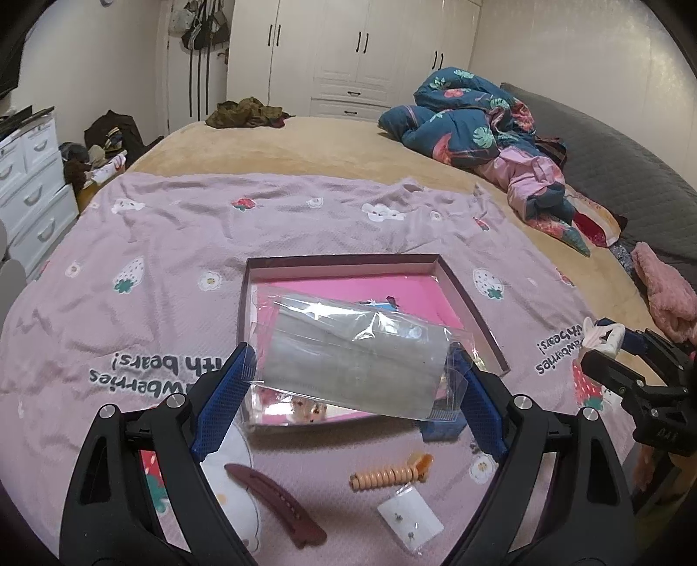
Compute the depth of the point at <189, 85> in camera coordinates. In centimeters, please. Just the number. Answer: 202.4
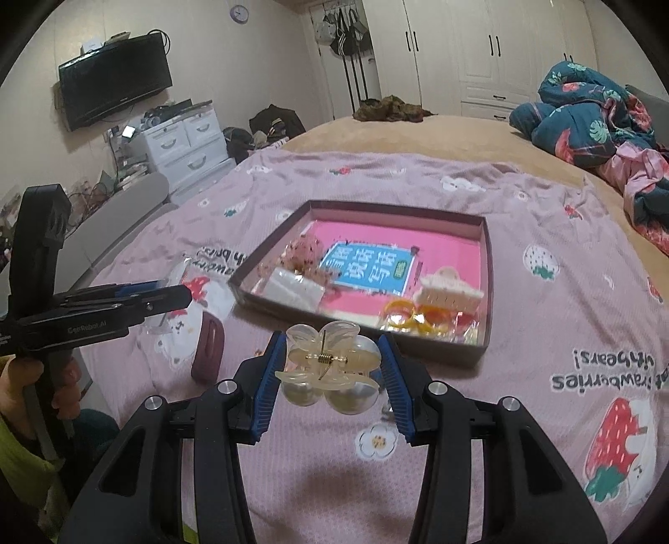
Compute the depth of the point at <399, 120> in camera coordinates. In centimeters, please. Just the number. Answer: 118.4
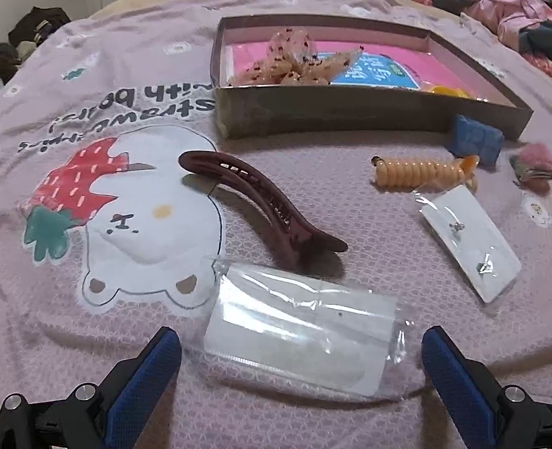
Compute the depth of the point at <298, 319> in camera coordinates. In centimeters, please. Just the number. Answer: 10.8
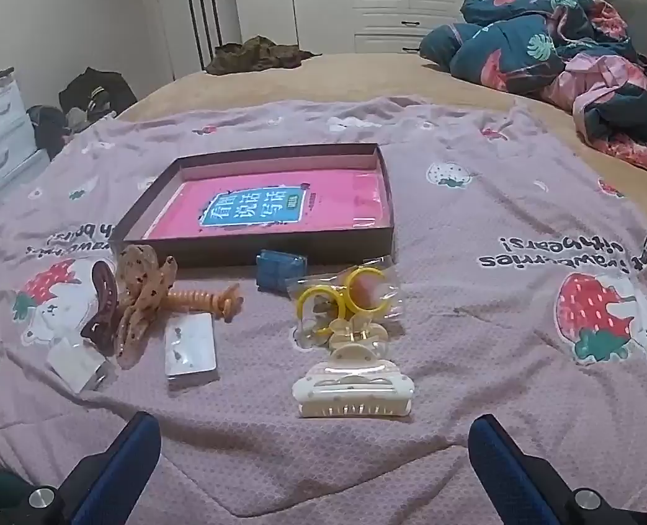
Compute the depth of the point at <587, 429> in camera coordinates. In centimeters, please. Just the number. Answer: 19.8
